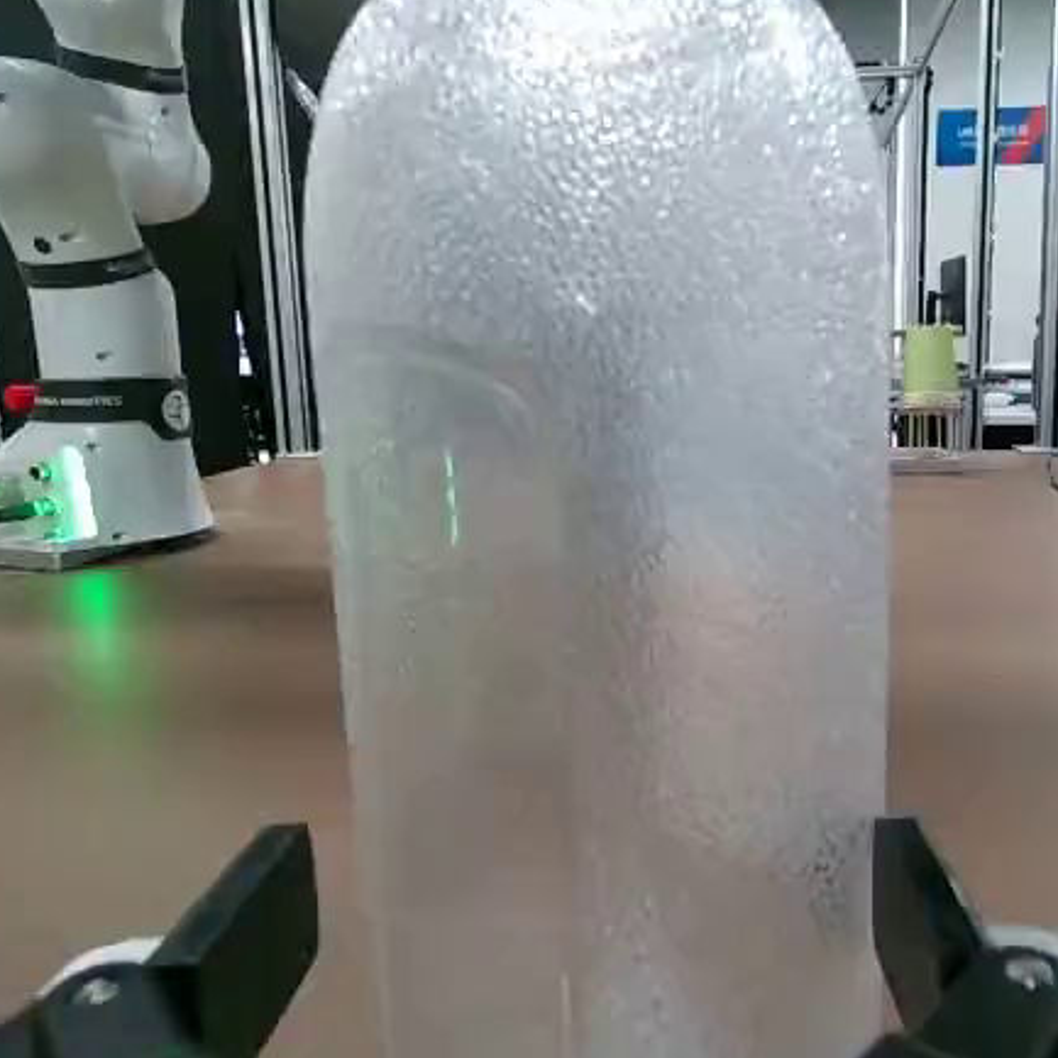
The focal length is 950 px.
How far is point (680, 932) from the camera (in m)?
0.127
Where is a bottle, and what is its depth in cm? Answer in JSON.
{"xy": [597, 265], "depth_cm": 11.1}
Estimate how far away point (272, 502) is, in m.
1.045
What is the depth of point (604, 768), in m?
0.122
